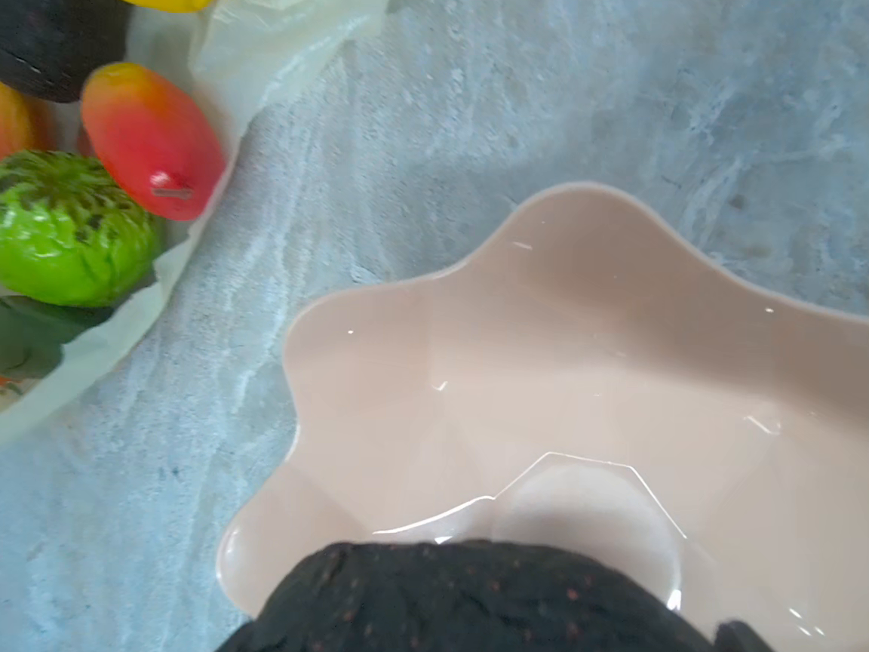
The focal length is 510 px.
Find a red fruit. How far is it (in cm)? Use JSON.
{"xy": [155, 141], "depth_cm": 21.4}
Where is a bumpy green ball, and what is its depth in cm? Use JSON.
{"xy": [64, 238], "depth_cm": 22.4}
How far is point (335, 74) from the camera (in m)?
0.231
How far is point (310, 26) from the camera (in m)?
0.224
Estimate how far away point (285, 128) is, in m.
0.243
